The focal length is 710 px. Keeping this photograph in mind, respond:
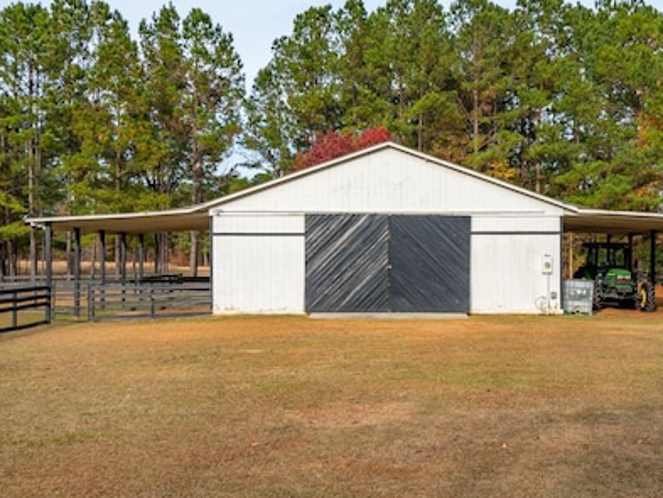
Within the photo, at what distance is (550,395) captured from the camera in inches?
325

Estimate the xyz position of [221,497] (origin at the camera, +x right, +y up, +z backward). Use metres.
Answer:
(-0.76, -1.73, -5.03)

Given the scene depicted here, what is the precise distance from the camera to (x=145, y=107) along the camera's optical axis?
4015cm

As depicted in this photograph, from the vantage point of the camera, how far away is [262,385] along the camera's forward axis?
361 inches

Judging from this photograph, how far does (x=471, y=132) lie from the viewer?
43375 millimetres

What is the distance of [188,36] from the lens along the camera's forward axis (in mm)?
42163

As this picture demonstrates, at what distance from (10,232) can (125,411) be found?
114ft

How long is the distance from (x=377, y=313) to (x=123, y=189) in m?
25.9

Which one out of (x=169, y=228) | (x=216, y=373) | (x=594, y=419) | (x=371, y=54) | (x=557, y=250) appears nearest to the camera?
(x=594, y=419)

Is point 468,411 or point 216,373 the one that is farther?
point 216,373

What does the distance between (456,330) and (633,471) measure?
10.1 meters

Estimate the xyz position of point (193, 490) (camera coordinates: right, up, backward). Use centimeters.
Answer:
(-98, -172, -518)

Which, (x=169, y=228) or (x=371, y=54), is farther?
(x=371, y=54)

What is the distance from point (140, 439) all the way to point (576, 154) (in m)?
34.8

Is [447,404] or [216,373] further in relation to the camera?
[216,373]

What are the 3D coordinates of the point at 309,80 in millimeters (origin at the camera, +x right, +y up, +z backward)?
(-1304, 10442, -44144)

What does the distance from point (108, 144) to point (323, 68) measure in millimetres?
13424

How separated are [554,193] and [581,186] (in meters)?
1.66

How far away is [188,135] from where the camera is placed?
140ft

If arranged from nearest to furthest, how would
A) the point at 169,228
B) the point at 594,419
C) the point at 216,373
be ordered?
the point at 594,419
the point at 216,373
the point at 169,228

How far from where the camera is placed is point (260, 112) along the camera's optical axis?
148 feet

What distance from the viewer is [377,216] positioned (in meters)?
19.0

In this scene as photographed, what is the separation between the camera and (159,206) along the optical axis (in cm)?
3904
